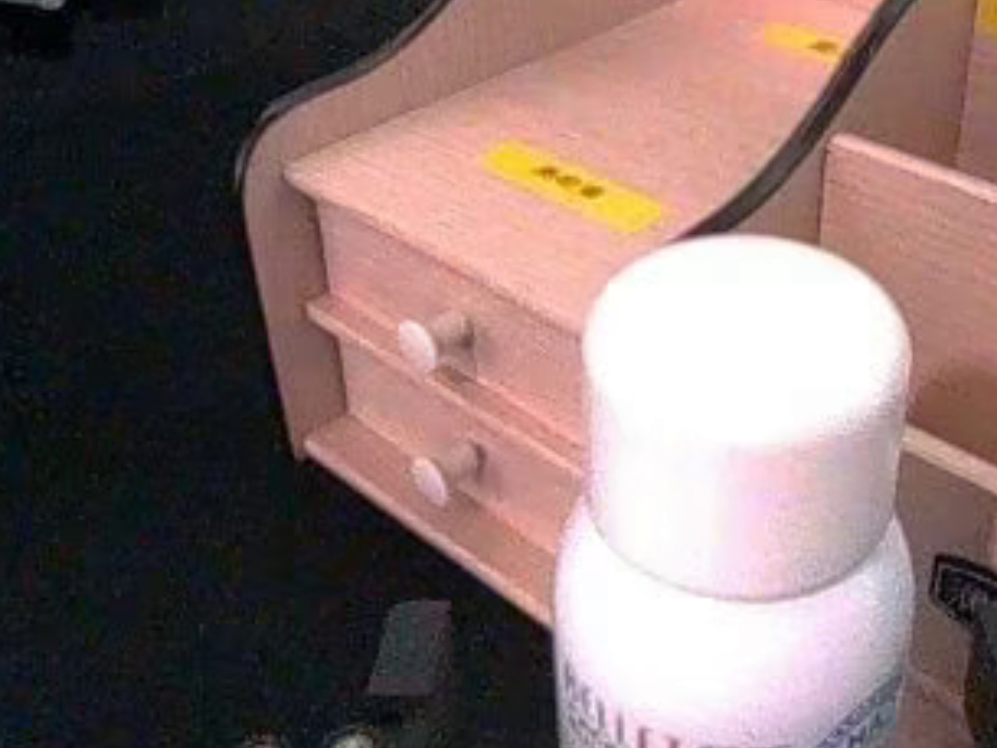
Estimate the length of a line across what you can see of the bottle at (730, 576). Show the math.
True size ≈ 4.1 cm
Edge pixels: (557, 576), (910, 576)
Size in the image = 910 - 557 = 353 px
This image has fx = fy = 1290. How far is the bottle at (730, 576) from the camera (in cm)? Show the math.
Distance from the camera = focal length * true size / size in the image = 1290 * 4.1 / 353 = 15.0 cm
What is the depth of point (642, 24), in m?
0.37
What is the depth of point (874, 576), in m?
0.14
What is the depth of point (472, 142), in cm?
30.9
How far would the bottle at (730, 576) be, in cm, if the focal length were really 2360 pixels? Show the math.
Distance from the camera = focal length * true size / size in the image = 2360 * 4.1 / 353 = 27.4 cm
